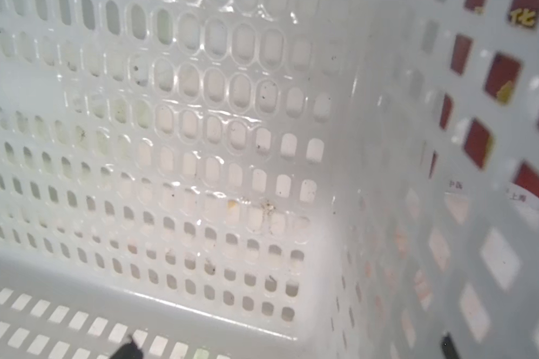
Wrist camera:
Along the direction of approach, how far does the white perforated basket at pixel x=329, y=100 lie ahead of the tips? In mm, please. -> 88
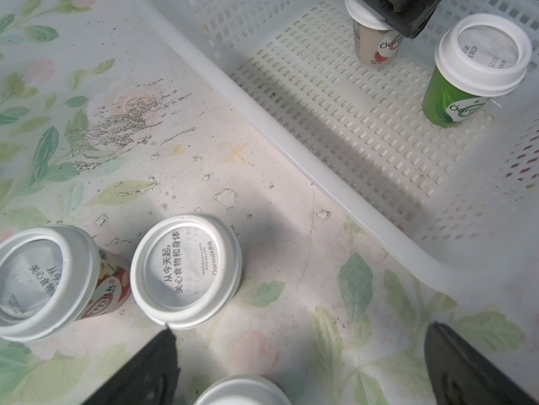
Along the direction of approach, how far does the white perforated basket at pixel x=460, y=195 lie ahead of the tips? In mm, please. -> 154
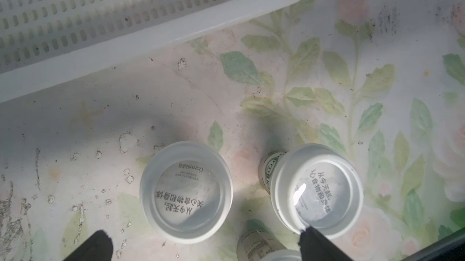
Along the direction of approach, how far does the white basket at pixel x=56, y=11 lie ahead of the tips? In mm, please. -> 162
